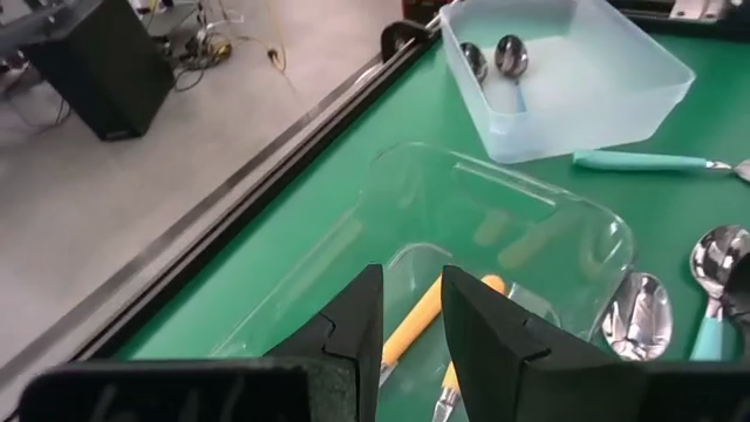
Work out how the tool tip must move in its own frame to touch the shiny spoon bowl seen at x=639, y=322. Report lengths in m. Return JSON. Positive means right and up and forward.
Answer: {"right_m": 0.167, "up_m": -0.101, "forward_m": 0.119}
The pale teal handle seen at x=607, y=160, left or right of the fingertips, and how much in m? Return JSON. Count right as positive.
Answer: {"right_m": 0.207}
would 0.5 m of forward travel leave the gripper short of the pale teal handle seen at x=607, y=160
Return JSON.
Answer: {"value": false}
